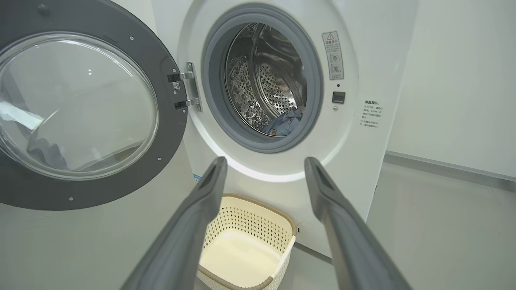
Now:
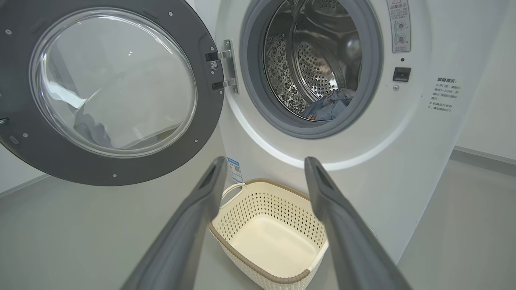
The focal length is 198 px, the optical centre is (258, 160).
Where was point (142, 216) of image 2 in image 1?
[104, 239]
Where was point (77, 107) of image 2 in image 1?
[31, 128]
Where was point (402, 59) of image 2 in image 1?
[338, 85]
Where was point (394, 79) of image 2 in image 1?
[333, 101]
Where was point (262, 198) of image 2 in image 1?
[229, 212]
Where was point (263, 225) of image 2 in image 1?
[232, 239]
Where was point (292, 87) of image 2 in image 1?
[255, 104]
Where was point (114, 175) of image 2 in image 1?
[71, 199]
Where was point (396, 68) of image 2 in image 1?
[334, 92]
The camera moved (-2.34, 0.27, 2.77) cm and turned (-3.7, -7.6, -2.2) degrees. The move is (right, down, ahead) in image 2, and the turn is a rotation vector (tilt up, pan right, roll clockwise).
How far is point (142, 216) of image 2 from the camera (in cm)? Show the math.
Match in image 1: (104, 239)
Lens distortion: small
Corrected for the turn = (104, 239) rotated by (3.7, 7.6, 2.2) degrees = (143, 214)
Disparity in y = 214 - 216 = -2 px, too small to triangulate
Estimated depth: about 70.4 cm
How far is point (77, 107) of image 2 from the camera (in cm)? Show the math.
Match in image 1: (31, 128)
Lens distortion: too large to triangulate
Estimated depth: about 30.8 cm
